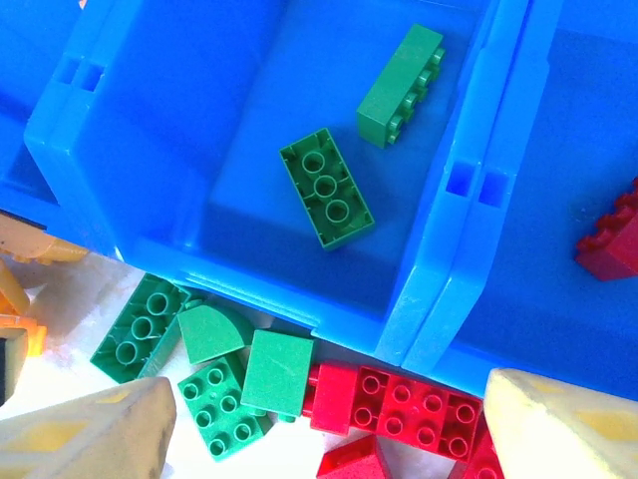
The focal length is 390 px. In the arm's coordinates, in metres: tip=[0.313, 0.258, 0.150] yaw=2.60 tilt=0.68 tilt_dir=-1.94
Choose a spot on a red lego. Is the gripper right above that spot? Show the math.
Red lego: at (360, 459)
Going straight down, the gripper lands at: (360, 356)
Gap right in the image: about 0.000 m
Gap up in the image: about -0.046 m
Image right, in the arm's axes = (cos(yaw), sin(yaw)) = (cos(2.60), sin(2.60)) = (-0.857, 0.516)
Image up, in the arm's axes = (-sin(yaw), cos(yaw)) = (-0.516, -0.857)
Move = gap right * image right + gap up * image up = 0.000 * (-0.857, 0.516) + (-0.046) * (-0.516, -0.857) = (0.024, 0.039) m
Target = tip + move = (0.313, 0.258) + (0.024, 0.039) = (0.337, 0.297) m
Length of the move = sqrt(0.024^2 + 0.039^2) = 0.046 m
Lined up (within 0.02 m)? 0.046 >= 0.02, so no
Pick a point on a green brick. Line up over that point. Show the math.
Green brick: at (226, 424)
Going straight down, the gripper lands at: (360, 356)
Gap right in the image: about -0.072 m
Gap up in the image: about -0.033 m
Image right, in the arm's axes = (cos(yaw), sin(yaw)) = (cos(2.60), sin(2.60)) = (-0.857, 0.516)
Image up, in the arm's axes = (-sin(yaw), cos(yaw)) = (-0.516, -0.857)
Move = gap right * image right + gap up * image up = -0.072 * (-0.857, 0.516) + (-0.033) * (-0.516, -0.857) = (0.079, -0.009) m
Target = tip + move = (0.313, 0.258) + (0.079, -0.009) = (0.392, 0.249) m
Length of the move = sqrt(0.079^2 + (-0.009)^2) = 0.080 m
Lined up before moving (within 0.02 m)? 0.080 >= 0.02, so no
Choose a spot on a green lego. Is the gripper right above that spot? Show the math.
Green lego: at (400, 87)
Going straight down, the gripper lands at: (360, 356)
Gap right in the image: about 0.029 m
Gap up in the image: about 0.145 m
Image right, in the arm's axes = (cos(yaw), sin(yaw)) = (cos(2.60), sin(2.60)) = (-0.857, 0.516)
Image up, in the arm's axes = (-sin(yaw), cos(yaw)) = (-0.516, -0.857)
Move = gap right * image right + gap up * image up = 0.029 * (-0.857, 0.516) + 0.145 * (-0.516, -0.857) = (-0.100, -0.109) m
Target = tip + move = (0.313, 0.258) + (-0.100, -0.109) = (0.213, 0.149) m
Length of the move = sqrt((-0.100)^2 + (-0.109)^2) = 0.148 m
Lined up (within 0.02 m)? 0.148 >= 0.02, so no
